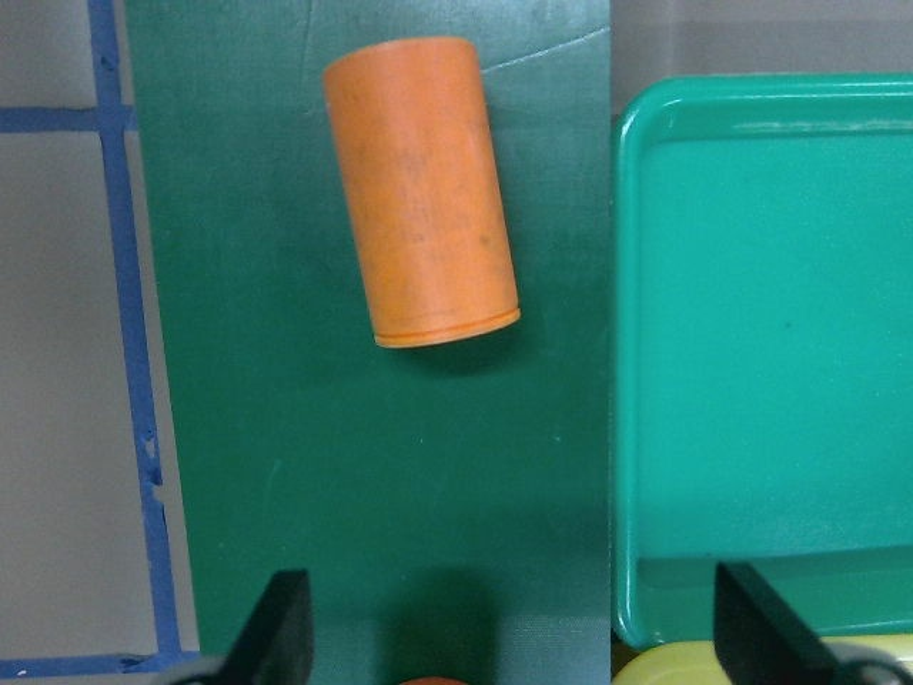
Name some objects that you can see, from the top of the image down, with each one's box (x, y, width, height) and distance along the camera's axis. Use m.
1. dark green mat: [128, 0, 483, 685], 0.230 m
2. orange cylinder: [324, 37, 195, 310], 0.175 m
3. green plastic tray: [613, 74, 300, 572], 0.291 m

